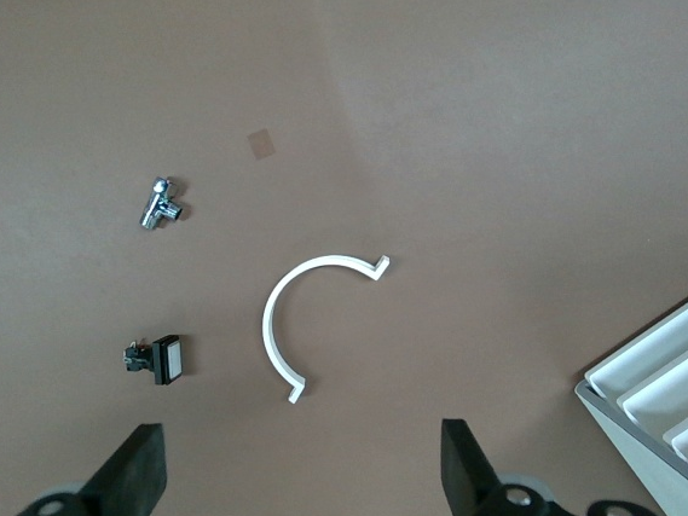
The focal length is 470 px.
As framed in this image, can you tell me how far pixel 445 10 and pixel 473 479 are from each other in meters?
0.521

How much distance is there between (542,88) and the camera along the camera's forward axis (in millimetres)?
522

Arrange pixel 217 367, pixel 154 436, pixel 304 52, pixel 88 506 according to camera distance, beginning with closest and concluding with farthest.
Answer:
pixel 88 506, pixel 154 436, pixel 304 52, pixel 217 367

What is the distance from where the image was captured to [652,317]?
1.803 ft

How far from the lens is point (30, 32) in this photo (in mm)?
511

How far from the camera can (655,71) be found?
52.1 cm

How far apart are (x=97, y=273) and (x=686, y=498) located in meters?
0.631

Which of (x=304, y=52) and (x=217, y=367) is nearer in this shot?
(x=304, y=52)

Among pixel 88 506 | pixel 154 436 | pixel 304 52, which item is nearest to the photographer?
pixel 88 506

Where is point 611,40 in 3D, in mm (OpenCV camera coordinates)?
(295, -241, 517)

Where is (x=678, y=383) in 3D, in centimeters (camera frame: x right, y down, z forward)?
(33.4, 12.5, 47.0)

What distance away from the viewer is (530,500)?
10.3 cm

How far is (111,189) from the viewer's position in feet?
1.737

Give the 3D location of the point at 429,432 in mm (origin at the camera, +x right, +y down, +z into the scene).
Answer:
(102, 208, 562)

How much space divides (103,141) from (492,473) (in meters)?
0.544

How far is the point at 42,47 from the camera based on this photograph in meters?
0.513

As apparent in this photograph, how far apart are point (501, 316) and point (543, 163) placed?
18.0 cm

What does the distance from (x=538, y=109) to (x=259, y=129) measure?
0.314 metres

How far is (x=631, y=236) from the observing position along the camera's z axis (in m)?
0.539

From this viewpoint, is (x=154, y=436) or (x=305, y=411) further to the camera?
(x=305, y=411)

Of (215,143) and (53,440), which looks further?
(53,440)

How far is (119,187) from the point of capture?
1.737 ft

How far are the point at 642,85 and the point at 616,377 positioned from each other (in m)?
0.331
